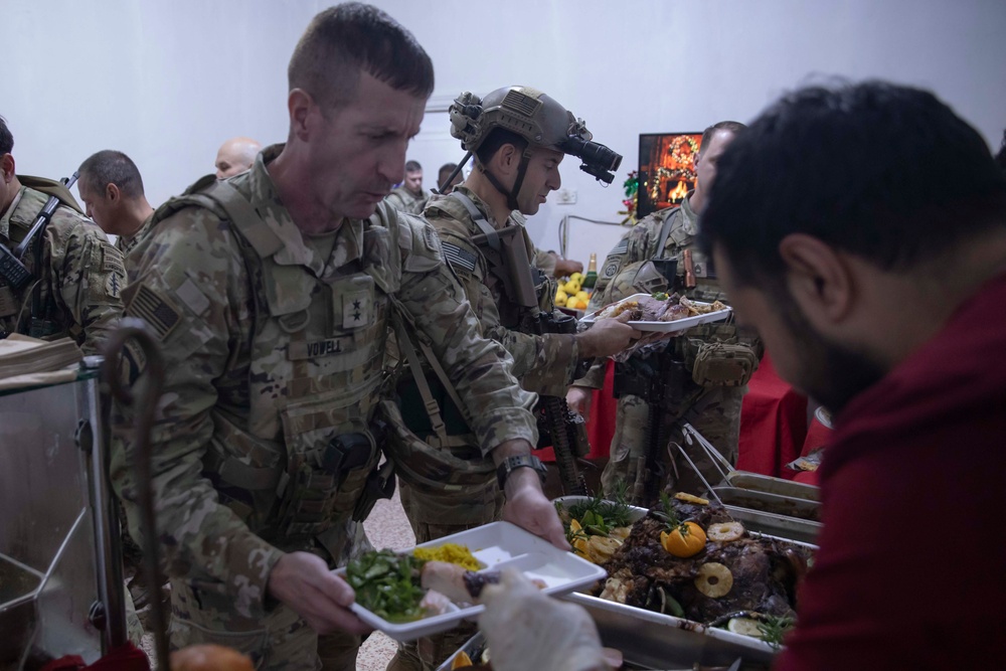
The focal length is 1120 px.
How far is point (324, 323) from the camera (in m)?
1.465
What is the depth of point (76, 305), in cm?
226.4
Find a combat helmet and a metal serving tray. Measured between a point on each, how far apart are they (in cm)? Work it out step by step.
Combat helmet: at (530, 127), depth ~ 205.7 cm
Metal serving tray: at (745, 518), depth ~ 184.3 cm
Offset in the image plane ~ 76.4 cm
Depth offset = 205.7 - 184.3 = 21.4 cm
Distance = sqrt(offset in the image plane**2 + depth offset**2) = sqrt(76.4**2 + 21.4**2) = 79.3 cm
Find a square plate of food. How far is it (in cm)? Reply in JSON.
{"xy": [456, 576], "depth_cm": 135.3}
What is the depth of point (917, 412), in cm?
98.2
